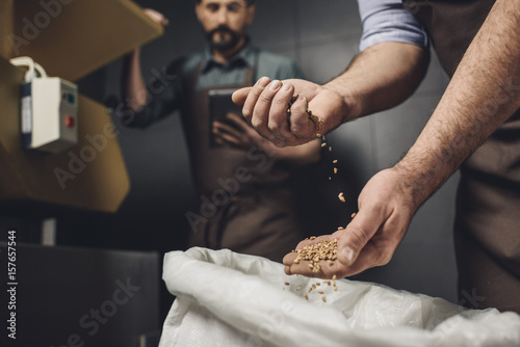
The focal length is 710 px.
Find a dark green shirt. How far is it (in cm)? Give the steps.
Position in the image: (207, 79)
Opposite edges: (128, 118), (288, 58)
Apparent size = √((288 − 128)² + (118 − 58)²) = 171 px
True size ≈ 57.0 cm
Depth = focal length × true size ÷ apparent size = 710 × 57.0 ÷ 171 = 236.7 cm
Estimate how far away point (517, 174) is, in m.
1.415
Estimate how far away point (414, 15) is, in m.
1.606
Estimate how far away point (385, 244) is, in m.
1.282
